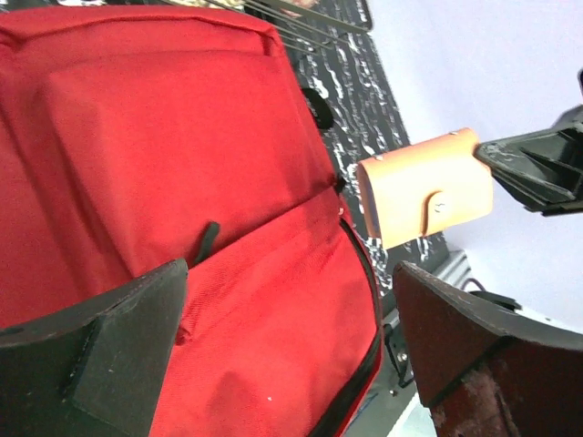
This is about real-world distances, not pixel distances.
(1) For the log: distance between the point at (x=452, y=183) and the point at (x=190, y=322)? No need to be exact.
Solution: About 23 centimeters.
(2) the point at (x=452, y=183) further from lens than the point at (x=111, y=242)
Solution: Yes.
(3) The point at (x=15, y=320) — depth? No need to be exact.
Solution: About 21 centimeters.
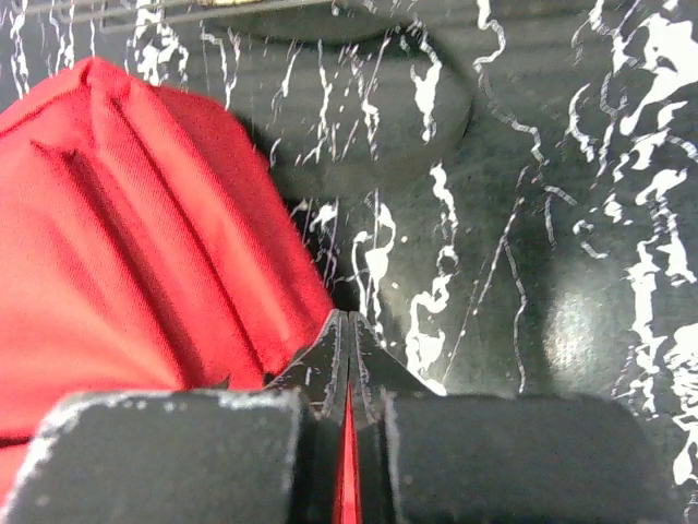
(4) For the log: distance between the point at (x=579, y=374) and the point at (x=242, y=94)? No need to be exact.
Solution: About 29 centimeters.
(5) the point at (x=242, y=94) further from lens than the point at (x=11, y=364)
Solution: Yes.
(6) The point at (x=579, y=374) — depth? No need to be exact.
Solution: About 23 centimeters.
